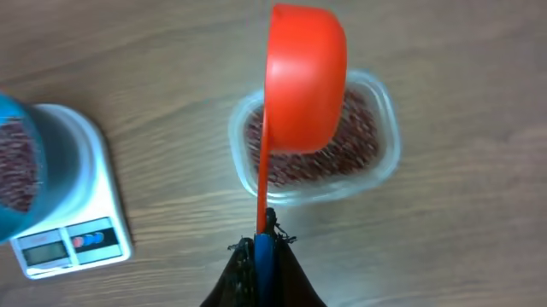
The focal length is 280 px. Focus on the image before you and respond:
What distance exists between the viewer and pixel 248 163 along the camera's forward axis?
28.2 cm

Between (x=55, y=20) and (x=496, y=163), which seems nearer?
(x=496, y=163)

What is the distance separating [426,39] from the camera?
1.045 feet

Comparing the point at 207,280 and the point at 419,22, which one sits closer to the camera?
the point at 419,22

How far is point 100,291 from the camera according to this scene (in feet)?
1.23

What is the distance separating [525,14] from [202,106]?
384 mm

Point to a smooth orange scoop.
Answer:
(306,81)

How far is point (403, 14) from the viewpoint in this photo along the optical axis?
32.1 centimetres

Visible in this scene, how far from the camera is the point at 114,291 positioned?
373 millimetres

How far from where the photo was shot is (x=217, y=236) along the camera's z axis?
1.162 ft

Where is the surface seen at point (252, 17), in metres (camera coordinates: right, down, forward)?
(-0.023, -0.167, 0.341)

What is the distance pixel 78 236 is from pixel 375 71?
0.43 metres

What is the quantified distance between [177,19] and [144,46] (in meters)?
0.06

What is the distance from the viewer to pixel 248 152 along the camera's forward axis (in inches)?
11.27

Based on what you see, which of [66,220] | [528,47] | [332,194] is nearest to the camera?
[332,194]

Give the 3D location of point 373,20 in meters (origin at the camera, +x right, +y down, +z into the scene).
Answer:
(0.120, -0.156, 0.325)

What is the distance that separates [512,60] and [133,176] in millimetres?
476

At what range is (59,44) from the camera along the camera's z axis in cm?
37.2
